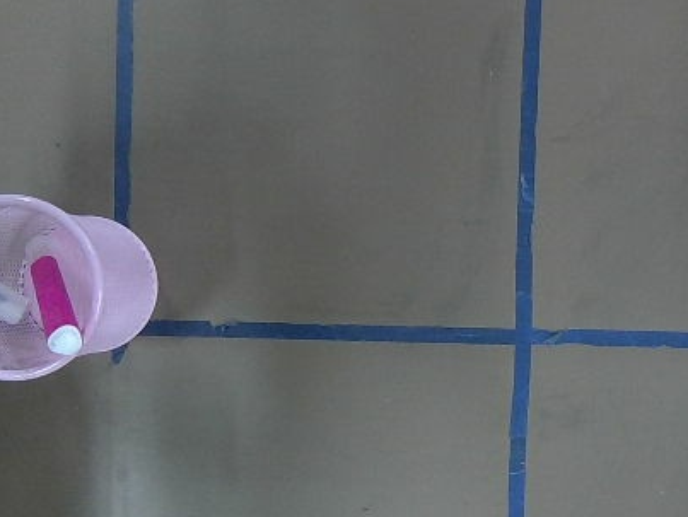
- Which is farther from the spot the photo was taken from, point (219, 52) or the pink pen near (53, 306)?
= point (219, 52)
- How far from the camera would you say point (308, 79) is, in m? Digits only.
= 0.490
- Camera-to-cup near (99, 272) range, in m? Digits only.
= 0.398
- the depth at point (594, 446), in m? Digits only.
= 0.473
